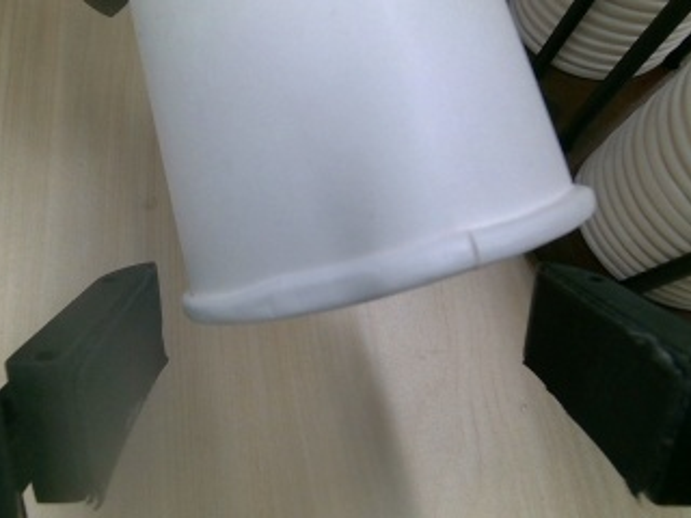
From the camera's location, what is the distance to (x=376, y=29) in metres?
0.066

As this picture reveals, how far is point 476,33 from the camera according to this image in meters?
0.072

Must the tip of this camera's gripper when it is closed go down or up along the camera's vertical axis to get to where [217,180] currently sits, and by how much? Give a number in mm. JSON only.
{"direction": "up", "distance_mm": 21}

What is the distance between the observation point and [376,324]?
0.177 m

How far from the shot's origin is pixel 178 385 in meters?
0.160

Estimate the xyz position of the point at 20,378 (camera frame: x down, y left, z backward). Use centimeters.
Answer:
(1.6, 4.2, -5.6)

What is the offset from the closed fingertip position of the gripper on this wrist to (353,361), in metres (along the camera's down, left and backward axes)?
(0.029, -0.004, -0.058)

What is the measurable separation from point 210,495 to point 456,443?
0.278ft

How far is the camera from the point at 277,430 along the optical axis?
159mm

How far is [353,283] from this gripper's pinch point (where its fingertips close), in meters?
0.049

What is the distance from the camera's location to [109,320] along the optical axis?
0.229 ft

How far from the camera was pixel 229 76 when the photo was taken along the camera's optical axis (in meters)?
0.068

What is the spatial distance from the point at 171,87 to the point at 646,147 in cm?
14.7

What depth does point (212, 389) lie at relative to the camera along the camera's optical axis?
0.161 m

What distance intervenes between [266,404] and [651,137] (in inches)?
5.95

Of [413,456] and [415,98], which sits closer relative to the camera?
[415,98]

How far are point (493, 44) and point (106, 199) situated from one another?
0.533ft

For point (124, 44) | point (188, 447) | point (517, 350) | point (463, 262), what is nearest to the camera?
point (463, 262)

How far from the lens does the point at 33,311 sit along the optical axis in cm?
16.3

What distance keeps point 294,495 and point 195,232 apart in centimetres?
11.3

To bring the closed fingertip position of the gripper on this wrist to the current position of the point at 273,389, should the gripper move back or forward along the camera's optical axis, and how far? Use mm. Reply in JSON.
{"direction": "forward", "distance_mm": 51}

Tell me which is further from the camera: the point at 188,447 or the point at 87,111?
the point at 87,111

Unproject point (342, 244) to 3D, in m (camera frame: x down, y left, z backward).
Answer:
(-0.002, 0.001, -0.066)

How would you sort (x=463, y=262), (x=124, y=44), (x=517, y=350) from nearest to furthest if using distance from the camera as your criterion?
1. (x=463, y=262)
2. (x=517, y=350)
3. (x=124, y=44)

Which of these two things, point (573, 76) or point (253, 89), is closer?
point (253, 89)

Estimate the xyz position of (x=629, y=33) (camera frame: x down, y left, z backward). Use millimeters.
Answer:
(-89, -111, -195)

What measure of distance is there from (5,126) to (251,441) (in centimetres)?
17.0
